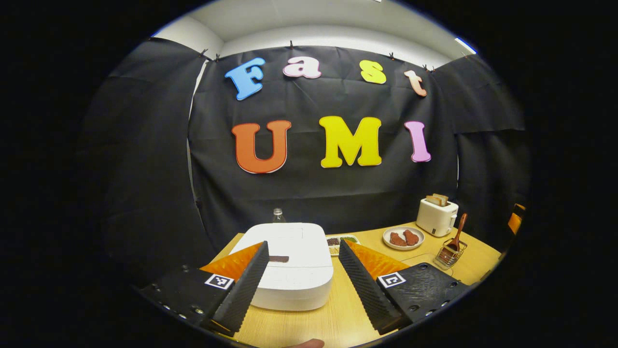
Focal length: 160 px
### Which of the two, the plate located at 403,238 or point 372,174, is further from the camera? Answer in a sentence.
For the plate located at 403,238 versus point 372,174, the deeper object is point 372,174.

### Let me know whether point 307,60 is farther from the camera than 160 cm. Write 1 for yes and 0 for no.
0

### Camera distance of point 390,121? Answer in a sentence.
The range from the camera to point 390,121 is 70.1 cm.

### Guess how far point 186,117 is from the lens. Answer in a sentence.
The depth of point 186,117 is 57.3 cm.

